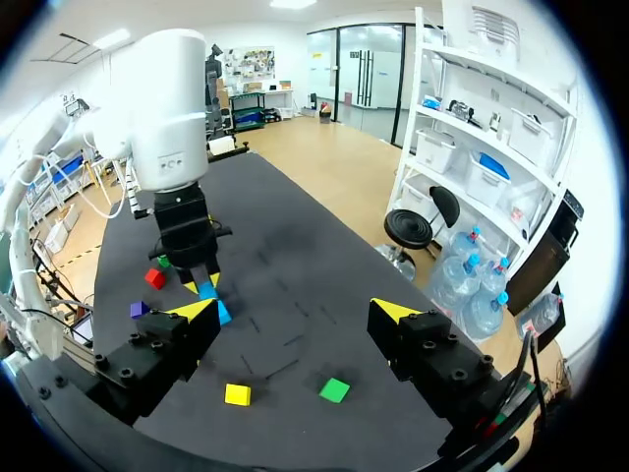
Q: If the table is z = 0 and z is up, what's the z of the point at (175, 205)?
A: Approximately 21.3 cm.
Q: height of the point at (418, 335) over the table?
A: Approximately 27.0 cm.
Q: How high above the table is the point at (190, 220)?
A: Approximately 19.0 cm.
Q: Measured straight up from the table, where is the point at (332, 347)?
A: Approximately 0.0 cm.
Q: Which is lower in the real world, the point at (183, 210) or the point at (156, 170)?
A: The point at (183, 210).
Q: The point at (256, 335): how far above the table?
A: Approximately 0.0 cm.
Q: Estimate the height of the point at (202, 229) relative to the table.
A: Approximately 17.6 cm.
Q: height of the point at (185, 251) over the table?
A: Approximately 17.7 cm.
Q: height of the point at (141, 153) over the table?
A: Approximately 28.6 cm.
